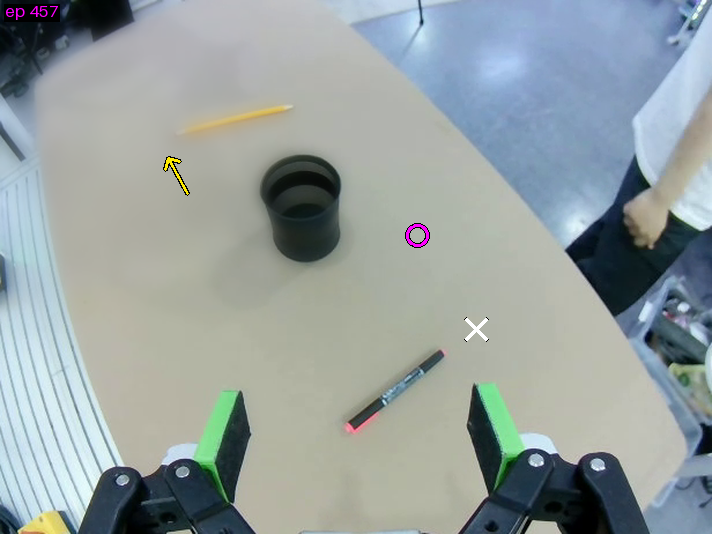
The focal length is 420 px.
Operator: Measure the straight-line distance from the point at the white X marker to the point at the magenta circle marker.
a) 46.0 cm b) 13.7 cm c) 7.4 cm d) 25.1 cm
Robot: b
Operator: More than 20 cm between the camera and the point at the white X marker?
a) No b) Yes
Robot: b
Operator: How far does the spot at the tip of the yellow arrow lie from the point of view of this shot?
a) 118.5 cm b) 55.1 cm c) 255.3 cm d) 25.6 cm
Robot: b
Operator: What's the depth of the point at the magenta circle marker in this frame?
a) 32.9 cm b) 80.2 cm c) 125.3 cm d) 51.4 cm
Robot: d
